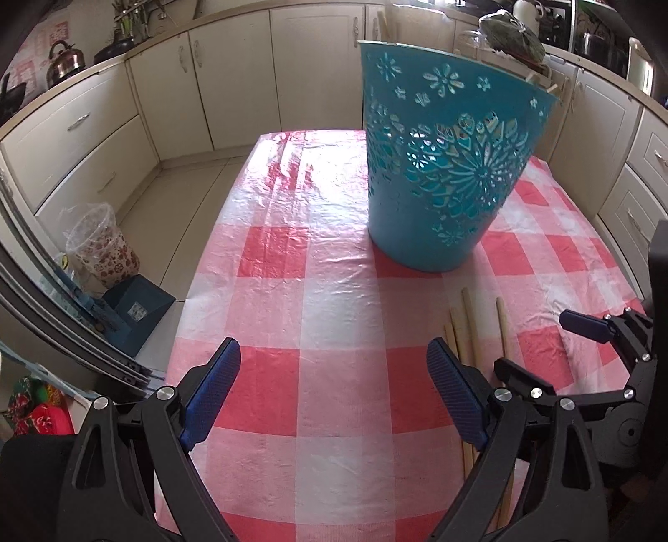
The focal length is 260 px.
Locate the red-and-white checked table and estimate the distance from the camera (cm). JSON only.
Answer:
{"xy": [292, 292], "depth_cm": 18.7}

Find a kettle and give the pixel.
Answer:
[65,63]

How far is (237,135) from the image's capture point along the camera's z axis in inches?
42.18

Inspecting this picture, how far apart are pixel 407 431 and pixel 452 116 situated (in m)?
0.171

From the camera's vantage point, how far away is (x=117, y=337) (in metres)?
0.484

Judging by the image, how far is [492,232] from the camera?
22.8 centimetres

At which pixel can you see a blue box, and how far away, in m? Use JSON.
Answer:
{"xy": [138, 309], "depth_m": 0.644}

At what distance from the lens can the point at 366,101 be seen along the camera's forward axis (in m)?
0.135

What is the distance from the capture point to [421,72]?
86mm

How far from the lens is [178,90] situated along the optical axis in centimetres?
81.7

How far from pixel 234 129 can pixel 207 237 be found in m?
0.595

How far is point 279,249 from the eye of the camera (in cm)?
21.3

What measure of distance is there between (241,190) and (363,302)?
177 mm

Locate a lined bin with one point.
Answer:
[102,246]

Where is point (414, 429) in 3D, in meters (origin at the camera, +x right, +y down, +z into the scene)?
(0.049, 0.094, 0.126)

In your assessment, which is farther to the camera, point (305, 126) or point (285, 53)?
point (305, 126)

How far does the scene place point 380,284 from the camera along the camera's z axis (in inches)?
7.57

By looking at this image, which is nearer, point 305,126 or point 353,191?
point 353,191

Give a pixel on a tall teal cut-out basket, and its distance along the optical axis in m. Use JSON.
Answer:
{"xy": [443, 167], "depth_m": 0.121}

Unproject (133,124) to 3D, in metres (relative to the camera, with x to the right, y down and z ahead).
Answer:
(-0.989, -0.732, 0.834)

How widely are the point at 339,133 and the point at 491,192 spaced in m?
0.290

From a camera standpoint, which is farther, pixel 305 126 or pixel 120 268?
pixel 305 126
